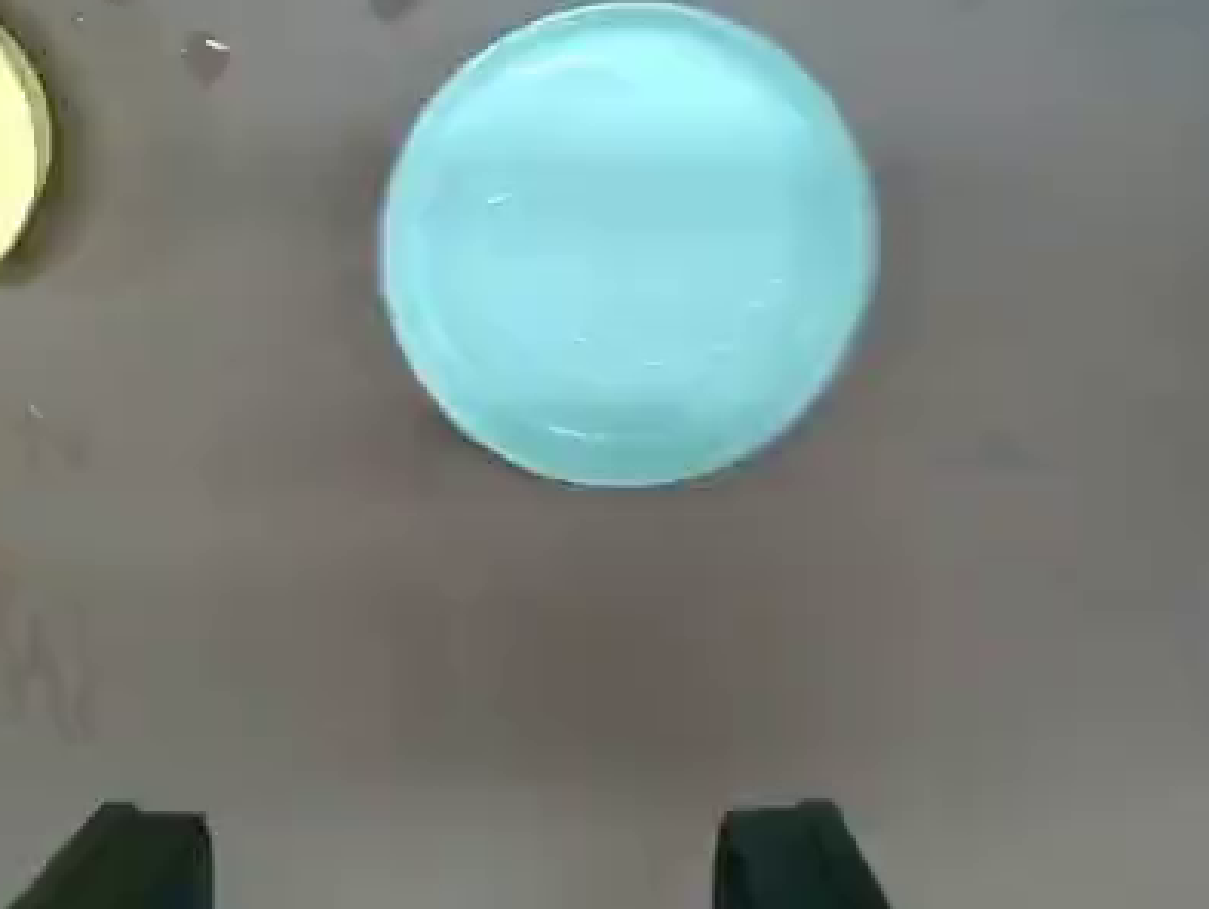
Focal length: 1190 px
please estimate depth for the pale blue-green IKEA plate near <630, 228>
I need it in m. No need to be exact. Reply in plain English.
The pale blue-green IKEA plate near <630, 228> appears at a camera distance of 0.46 m.

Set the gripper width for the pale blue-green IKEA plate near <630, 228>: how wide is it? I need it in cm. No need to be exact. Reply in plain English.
The breadth of the pale blue-green IKEA plate near <630, 228> is about 19 cm.

